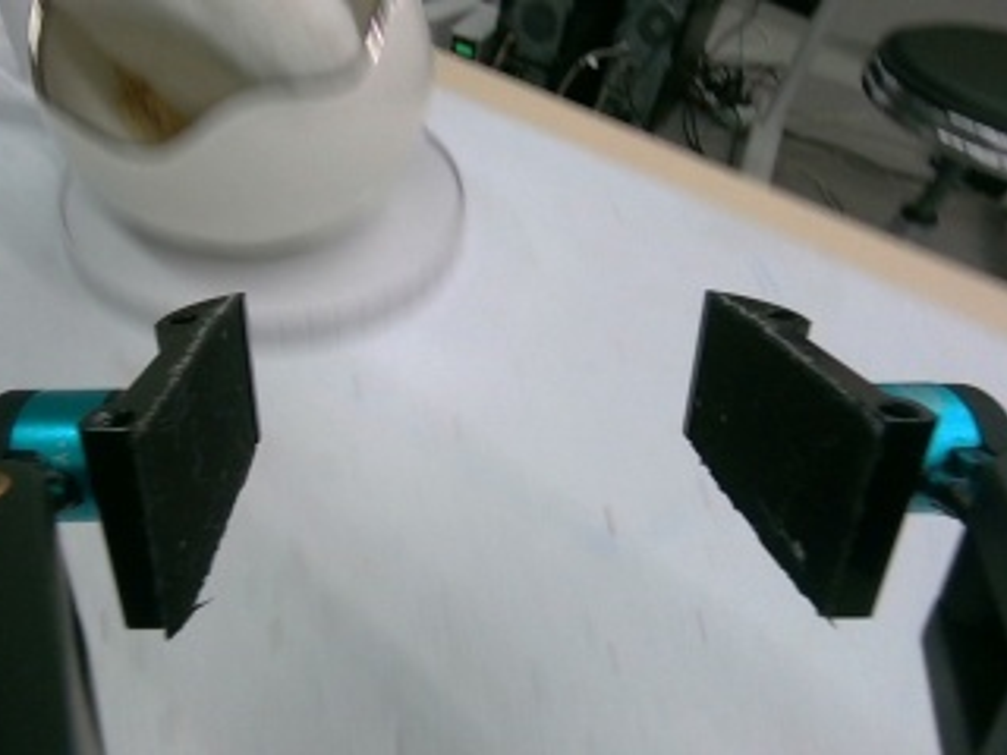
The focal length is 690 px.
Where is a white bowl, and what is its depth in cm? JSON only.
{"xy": [281, 165], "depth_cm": 20.3}
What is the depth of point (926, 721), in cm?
17.9
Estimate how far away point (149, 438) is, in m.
0.077
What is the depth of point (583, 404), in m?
0.239
